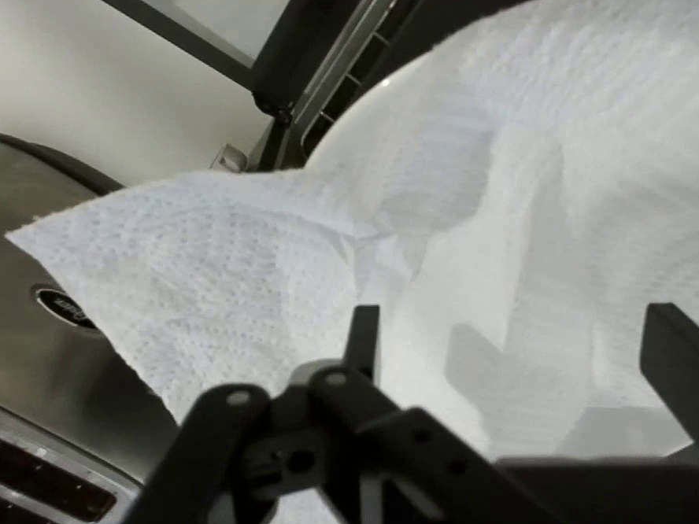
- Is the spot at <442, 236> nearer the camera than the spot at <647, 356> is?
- no
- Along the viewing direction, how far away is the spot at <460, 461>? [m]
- Looks like 0.086 m.
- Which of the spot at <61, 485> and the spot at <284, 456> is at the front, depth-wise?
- The spot at <284, 456>.
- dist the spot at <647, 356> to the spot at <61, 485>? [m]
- About 0.334 m, straight-line.
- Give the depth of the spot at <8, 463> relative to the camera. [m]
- Close to 0.348 m.
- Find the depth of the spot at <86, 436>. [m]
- It's roughly 0.319 m from the lens.
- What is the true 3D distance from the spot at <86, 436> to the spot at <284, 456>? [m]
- I'd say 0.246 m.
